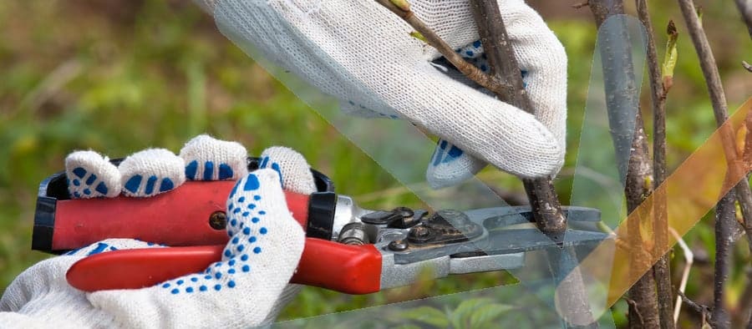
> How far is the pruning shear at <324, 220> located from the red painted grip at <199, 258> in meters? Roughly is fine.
About 0.06 m.
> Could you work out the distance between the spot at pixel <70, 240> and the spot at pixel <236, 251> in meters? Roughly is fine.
About 0.08 m.
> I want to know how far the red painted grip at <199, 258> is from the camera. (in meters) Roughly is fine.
About 0.49 m.
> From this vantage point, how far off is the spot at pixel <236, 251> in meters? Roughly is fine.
About 0.48 m.
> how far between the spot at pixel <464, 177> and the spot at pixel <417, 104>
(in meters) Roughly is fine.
About 0.04 m.
